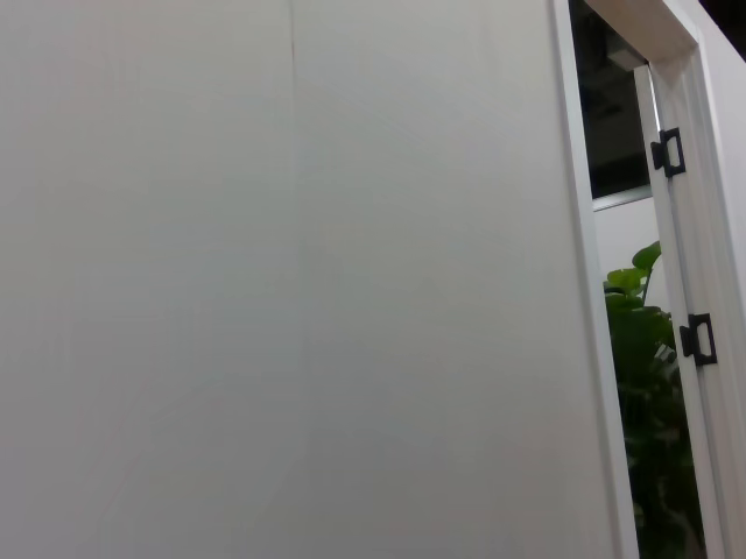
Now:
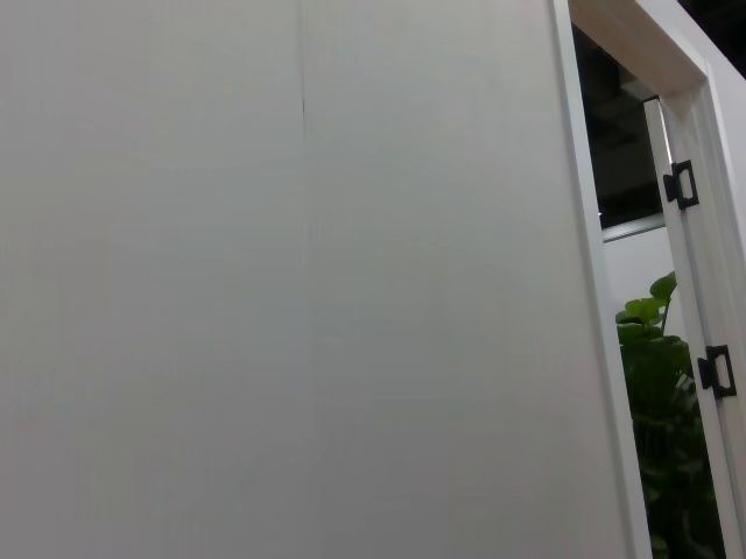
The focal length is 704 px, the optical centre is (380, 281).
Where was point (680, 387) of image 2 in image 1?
[658, 357]
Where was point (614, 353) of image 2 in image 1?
[601, 317]
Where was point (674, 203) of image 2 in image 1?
[661, 171]
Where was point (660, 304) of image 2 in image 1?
[641, 275]
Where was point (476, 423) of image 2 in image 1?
[464, 382]
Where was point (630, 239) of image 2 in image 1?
[613, 210]
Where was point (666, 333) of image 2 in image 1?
[646, 304]
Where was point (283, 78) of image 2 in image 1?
[273, 21]
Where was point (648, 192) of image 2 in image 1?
[633, 165]
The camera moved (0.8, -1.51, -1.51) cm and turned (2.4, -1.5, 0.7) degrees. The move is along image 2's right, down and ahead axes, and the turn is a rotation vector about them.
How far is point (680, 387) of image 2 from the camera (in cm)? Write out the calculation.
Match in image 1: (658, 357)
Lens distortion: small
Without the rotation = (658, 357) rotated by (-2.4, 1.5, -0.7) degrees = (682, 384)
Shift in y = 384 - 387 = -3 px, too small to triangulate
Depth by eye ≈ 304.2 cm
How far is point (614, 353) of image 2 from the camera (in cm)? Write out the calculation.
Match in image 1: (601, 317)
Lens distortion: small
Without the rotation = (601, 317) rotated by (-2.4, 1.5, -0.7) degrees = (623, 344)
Shift in x = 623 - 614 = 9 px, too small to triangulate
Depth by eye ≈ 108.4 cm
